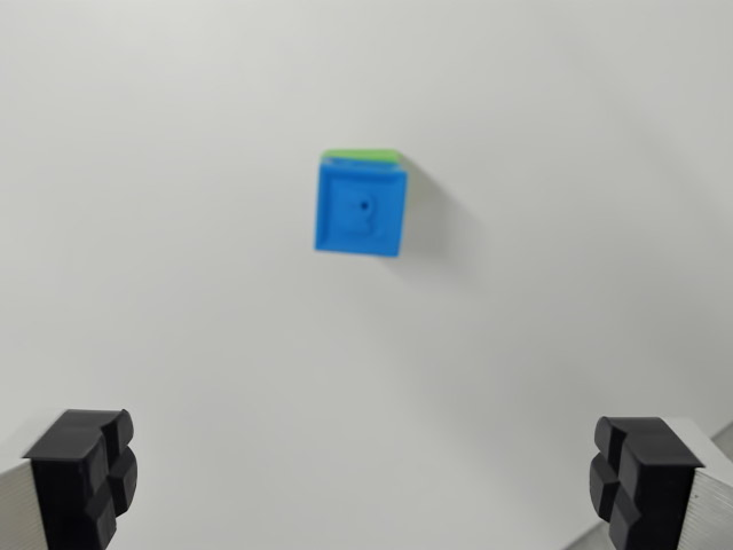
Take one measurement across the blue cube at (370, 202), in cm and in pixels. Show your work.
Actual size ~ 5.2 cm
Endpoints: (318, 198), (403, 206)
Apparent size = sqrt((403 - 318)**2 + (206 - 198)**2) = 85 px
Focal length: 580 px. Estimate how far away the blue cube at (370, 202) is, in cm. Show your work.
Depth = focal length * actual size / apparent size = 580 * 5.2 / 85 = 35.5 cm
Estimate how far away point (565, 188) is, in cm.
45.4
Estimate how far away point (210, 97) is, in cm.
43.0
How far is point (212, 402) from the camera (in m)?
0.500
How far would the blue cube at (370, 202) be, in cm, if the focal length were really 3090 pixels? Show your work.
Depth = focal length * actual size / apparent size = 3090 * 5.2 / 85 = 189.0 cm
